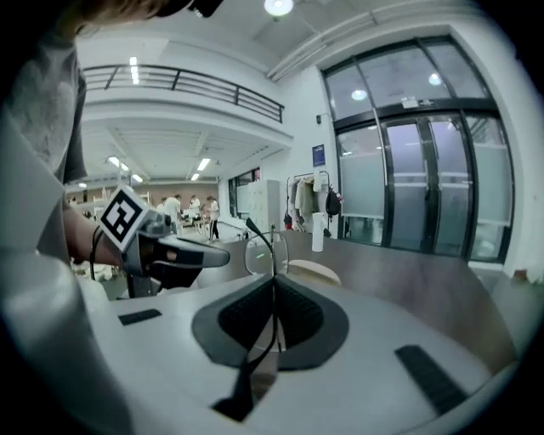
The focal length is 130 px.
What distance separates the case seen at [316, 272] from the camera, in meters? Around 0.305 m.
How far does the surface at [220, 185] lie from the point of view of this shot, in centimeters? Depth: 600.3 cm.
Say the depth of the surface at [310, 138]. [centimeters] Looks like 257.3 cm.
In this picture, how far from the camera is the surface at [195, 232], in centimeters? Somewhere near 491.6 cm.
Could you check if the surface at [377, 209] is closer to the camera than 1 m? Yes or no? no
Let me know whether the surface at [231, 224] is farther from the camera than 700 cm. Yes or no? no
